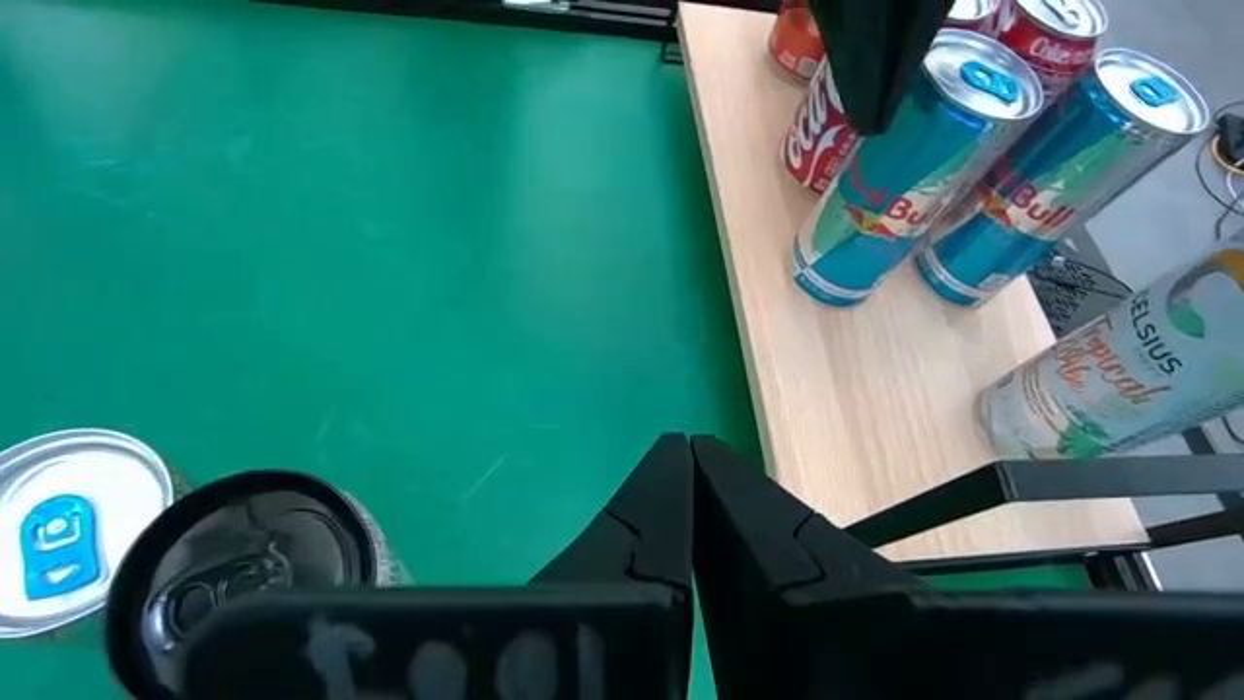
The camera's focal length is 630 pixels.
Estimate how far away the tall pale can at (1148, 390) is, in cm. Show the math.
Physical size ≈ 5.5 cm
Opposite edges: (1104, 315), (1173, 433)
Size in the image = √((1173 - 1104)² + (433 - 315)²) = 137 px
Depth = focal length · physical size / size in the image = 630 · 5.5 / 137 = 25.3 cm
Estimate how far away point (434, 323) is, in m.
0.356
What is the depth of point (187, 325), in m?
0.327
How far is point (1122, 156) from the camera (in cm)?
27.2
